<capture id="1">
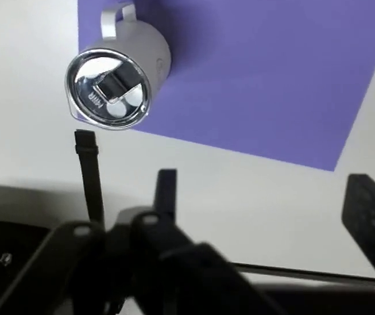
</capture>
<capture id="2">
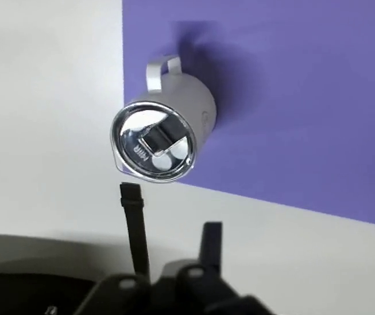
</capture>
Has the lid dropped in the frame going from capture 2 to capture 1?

no

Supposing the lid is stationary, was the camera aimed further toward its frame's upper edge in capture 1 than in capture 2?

no

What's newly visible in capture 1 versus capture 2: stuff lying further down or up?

down

